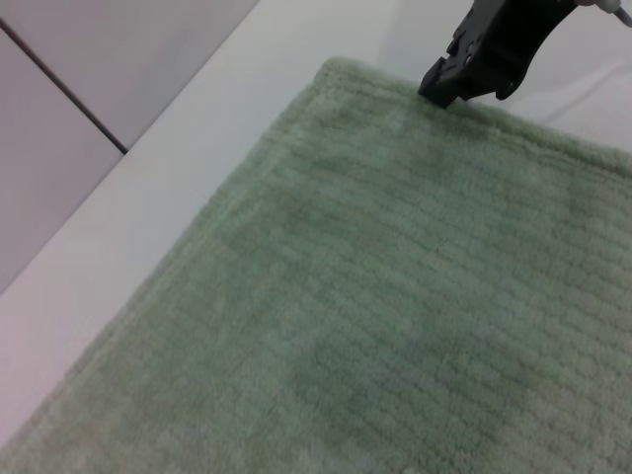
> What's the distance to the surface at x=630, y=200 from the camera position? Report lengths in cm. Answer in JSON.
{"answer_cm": 29.5}
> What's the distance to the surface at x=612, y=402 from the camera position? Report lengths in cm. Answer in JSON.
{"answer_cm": 25.9}
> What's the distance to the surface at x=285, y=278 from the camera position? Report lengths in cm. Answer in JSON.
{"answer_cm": 33.1}
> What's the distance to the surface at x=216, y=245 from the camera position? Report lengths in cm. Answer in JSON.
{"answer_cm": 35.5}
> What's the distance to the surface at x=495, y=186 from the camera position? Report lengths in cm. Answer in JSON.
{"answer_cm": 32.0}
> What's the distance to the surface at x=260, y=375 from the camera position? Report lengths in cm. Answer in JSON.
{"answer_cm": 30.8}
